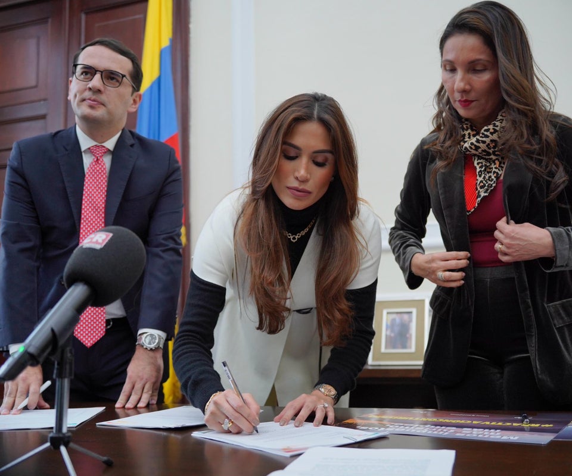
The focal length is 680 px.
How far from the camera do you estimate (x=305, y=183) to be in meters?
1.69

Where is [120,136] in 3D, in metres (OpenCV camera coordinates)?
(-0.53, -0.32, 2.17)

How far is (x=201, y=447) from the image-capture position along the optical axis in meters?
1.14

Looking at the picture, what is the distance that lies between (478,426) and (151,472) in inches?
24.0

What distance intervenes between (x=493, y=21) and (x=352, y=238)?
63cm

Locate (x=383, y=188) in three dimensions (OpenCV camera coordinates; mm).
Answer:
(521, -266, 3654)

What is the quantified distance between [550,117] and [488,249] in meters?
0.36

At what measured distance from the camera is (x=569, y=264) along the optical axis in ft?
5.00

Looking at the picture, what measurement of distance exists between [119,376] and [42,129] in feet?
10.1

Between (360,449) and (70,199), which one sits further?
(70,199)

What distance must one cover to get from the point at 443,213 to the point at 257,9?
8.87 ft

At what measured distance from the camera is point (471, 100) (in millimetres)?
1704

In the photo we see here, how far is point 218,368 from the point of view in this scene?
188cm

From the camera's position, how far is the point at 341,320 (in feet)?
5.52

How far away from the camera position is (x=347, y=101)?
12.4 ft

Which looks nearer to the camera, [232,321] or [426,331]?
[232,321]

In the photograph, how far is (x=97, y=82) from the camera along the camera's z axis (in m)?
2.14

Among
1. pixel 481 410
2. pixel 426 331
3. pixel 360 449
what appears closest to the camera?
pixel 360 449

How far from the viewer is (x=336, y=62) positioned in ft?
12.6

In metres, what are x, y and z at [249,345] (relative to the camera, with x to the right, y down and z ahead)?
(-0.10, 0.29, 1.81)

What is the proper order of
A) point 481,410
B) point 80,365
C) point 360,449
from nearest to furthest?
point 360,449 → point 481,410 → point 80,365

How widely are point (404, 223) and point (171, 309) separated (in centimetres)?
72

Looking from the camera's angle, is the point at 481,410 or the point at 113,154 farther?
the point at 113,154
